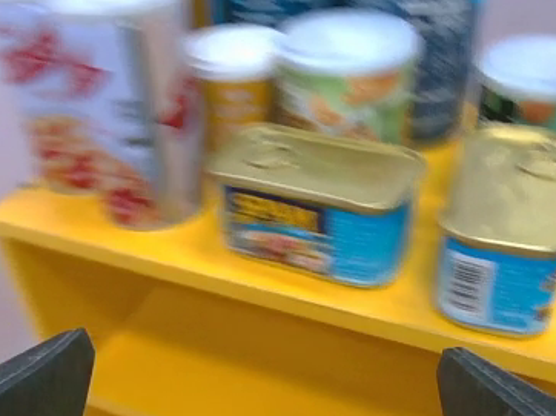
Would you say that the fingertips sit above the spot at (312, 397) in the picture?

yes

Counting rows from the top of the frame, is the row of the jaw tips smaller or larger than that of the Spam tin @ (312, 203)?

larger

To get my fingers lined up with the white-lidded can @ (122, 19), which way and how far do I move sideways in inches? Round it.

left by 3 inches

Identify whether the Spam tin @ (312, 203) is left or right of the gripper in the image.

right

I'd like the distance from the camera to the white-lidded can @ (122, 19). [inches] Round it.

about 11 inches

